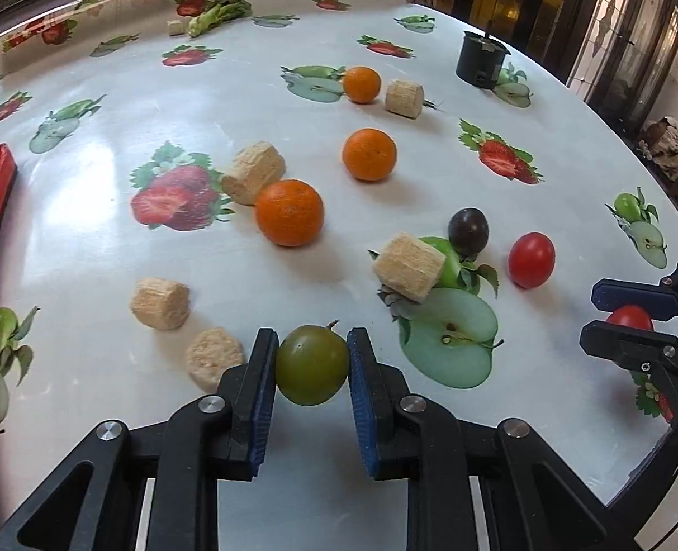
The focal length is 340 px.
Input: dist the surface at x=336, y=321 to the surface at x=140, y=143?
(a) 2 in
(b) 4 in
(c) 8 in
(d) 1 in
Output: c
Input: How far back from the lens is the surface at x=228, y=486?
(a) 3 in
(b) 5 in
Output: b
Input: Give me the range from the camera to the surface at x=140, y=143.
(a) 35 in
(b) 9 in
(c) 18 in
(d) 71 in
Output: b
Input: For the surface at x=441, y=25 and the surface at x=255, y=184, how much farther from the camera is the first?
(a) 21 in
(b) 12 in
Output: b
